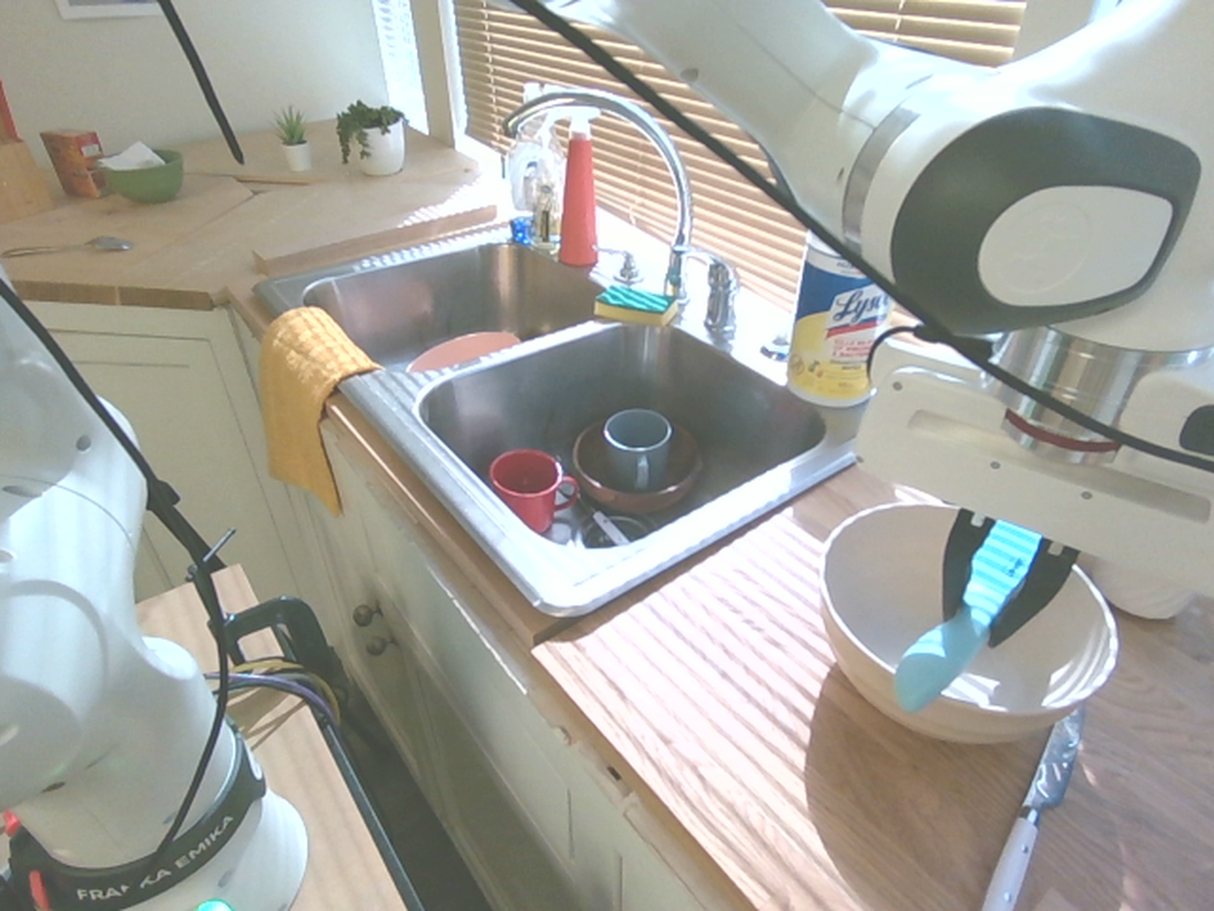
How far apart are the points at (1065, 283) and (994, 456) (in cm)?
14.2
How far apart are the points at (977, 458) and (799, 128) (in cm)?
19.7
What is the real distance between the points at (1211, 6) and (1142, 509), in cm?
21.7
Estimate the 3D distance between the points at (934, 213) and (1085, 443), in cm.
16.3
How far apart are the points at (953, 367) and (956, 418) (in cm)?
2.8
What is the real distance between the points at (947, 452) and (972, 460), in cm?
1.3
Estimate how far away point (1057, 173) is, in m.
0.251
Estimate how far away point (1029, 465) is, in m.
0.388
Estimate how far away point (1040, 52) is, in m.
0.280
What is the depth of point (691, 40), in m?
0.323
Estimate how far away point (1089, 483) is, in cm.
37.3
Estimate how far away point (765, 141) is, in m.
0.368
